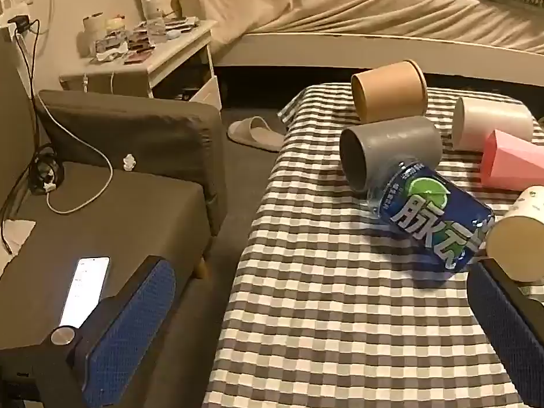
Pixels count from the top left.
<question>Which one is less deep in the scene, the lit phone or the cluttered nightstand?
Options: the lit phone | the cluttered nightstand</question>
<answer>the lit phone</answer>
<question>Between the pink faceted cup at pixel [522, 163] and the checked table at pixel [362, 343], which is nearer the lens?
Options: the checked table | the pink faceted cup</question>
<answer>the checked table</answer>
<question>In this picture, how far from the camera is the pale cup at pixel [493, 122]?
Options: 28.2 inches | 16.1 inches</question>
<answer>16.1 inches</answer>
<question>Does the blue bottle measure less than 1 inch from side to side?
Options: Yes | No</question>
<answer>No</answer>
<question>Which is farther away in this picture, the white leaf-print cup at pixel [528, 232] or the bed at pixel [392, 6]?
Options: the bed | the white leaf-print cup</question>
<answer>the bed</answer>
